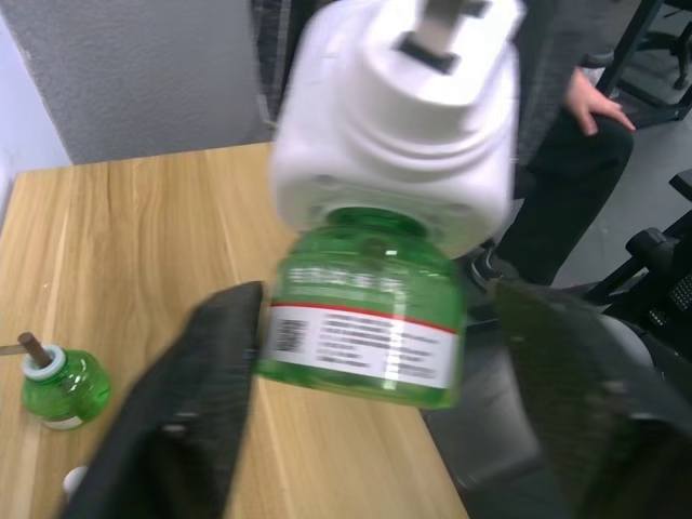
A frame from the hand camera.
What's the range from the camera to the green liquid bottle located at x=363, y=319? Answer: 2.9 inches
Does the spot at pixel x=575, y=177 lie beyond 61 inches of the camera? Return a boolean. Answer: false
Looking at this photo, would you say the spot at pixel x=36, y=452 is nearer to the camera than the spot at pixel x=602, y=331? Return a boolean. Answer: false
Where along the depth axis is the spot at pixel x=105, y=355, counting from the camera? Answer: 11.7 inches
